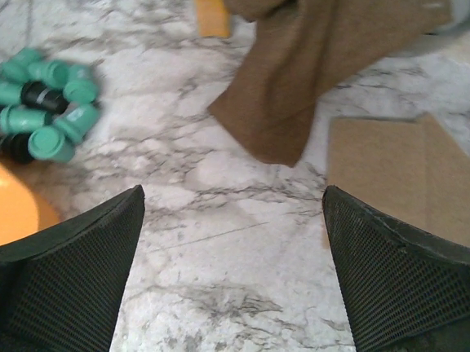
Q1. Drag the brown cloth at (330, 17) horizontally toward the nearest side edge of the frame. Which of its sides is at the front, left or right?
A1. right

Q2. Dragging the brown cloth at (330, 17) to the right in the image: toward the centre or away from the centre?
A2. away from the centre

